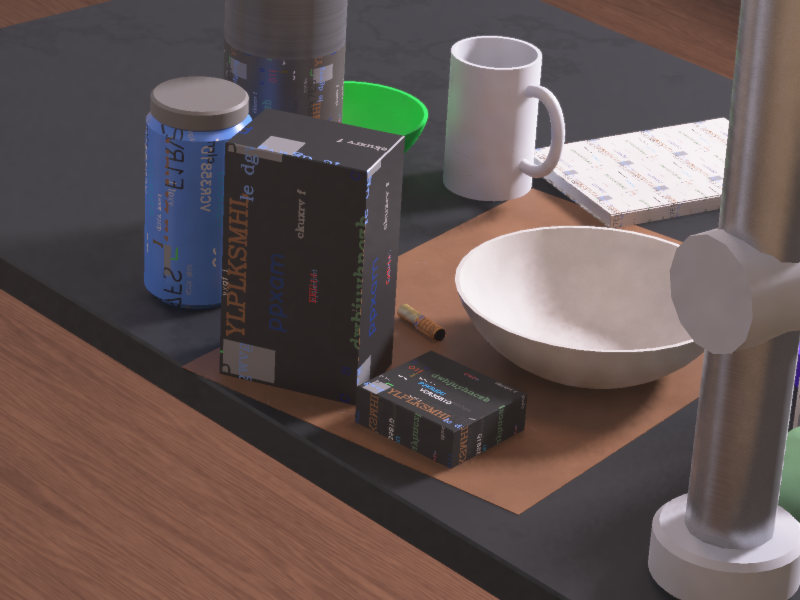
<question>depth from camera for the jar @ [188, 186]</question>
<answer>approximately 1.9 m</answer>
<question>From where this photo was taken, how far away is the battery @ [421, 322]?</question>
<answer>approximately 1.9 m</answer>
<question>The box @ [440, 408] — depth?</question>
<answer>approximately 1.7 m</answer>
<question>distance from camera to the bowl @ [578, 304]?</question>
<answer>approximately 1.9 m</answer>
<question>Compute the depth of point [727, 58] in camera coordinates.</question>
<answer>approximately 4.8 m</answer>
